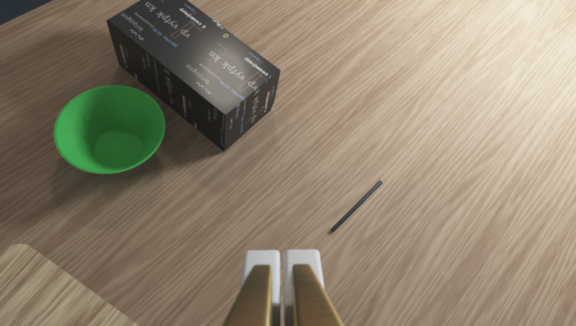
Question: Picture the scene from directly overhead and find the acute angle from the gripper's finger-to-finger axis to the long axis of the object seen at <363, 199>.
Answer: Roughly 45 deg

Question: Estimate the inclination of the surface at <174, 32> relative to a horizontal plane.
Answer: Roughly 0 deg

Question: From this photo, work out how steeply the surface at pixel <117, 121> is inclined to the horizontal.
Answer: Roughly 56 deg

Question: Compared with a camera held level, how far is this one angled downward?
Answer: Roughly 60 deg

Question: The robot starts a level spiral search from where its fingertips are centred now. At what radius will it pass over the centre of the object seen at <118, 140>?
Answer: Roughly 8.1 inches

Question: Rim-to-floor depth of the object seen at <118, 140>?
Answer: Roughly 1.3 inches

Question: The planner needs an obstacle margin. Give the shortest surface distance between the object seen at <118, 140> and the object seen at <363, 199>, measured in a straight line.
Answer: Roughly 6.6 inches

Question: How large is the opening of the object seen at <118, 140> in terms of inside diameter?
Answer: Roughly 3.4 inches

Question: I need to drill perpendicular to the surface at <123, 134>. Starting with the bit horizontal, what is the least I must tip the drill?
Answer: Roughly 90 deg

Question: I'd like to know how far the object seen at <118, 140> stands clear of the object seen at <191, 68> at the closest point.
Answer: Roughly 0.8 inches

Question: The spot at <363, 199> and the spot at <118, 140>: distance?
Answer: Roughly 9.2 inches

